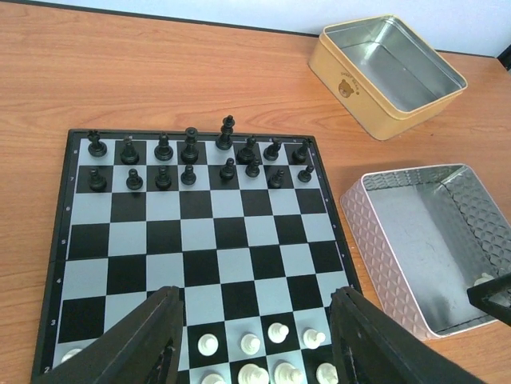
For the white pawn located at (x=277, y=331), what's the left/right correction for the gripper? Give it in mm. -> 18 mm to the right
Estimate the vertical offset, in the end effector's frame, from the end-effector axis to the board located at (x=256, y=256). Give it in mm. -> 110 mm down
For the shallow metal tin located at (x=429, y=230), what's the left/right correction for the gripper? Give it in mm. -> 216 mm to the right
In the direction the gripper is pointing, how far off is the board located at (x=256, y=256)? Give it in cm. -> 17.6 cm
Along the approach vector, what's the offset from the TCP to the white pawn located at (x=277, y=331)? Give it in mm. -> 116 mm
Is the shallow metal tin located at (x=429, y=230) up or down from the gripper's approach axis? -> down
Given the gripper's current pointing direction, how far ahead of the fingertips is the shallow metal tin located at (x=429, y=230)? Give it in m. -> 0.263 m
